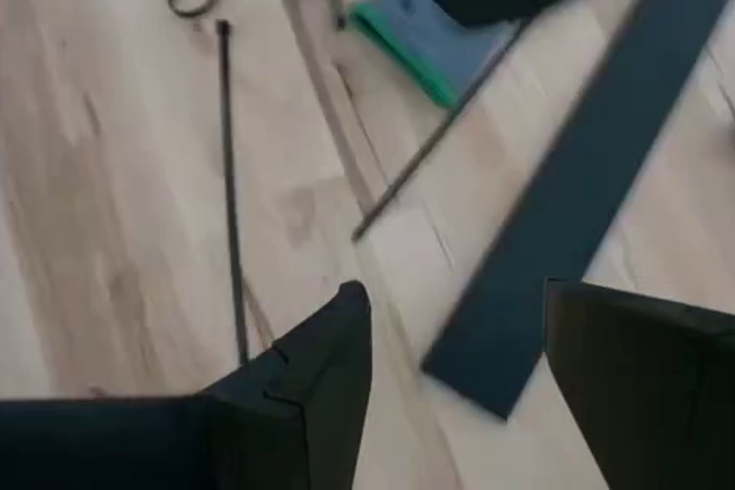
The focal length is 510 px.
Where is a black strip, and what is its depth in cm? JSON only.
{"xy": [481, 358], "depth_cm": 25.4}
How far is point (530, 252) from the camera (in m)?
0.27
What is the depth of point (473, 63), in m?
0.30
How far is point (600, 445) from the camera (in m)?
0.08
